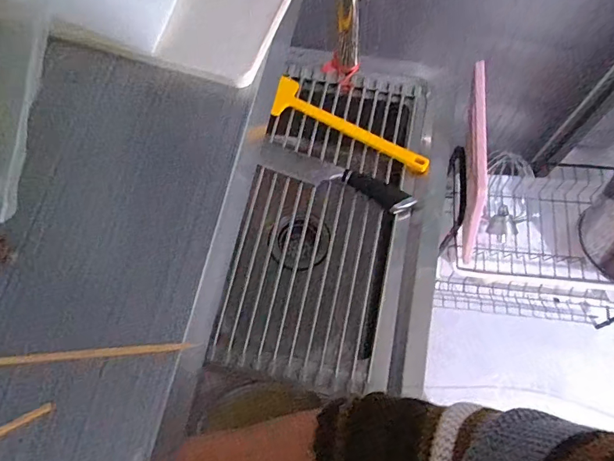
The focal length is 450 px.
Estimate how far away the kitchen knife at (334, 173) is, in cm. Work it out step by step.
Opposite edges: (259, 150), (415, 207)
True span across the line of sight ≈ 24.0 cm
Apparent span = √((415 − 259)² + (207 − 150)²) = 166 px
Distance from the camera = focal length × true span / apparent span = 450 × 24.0 / 166 = 65.1 cm
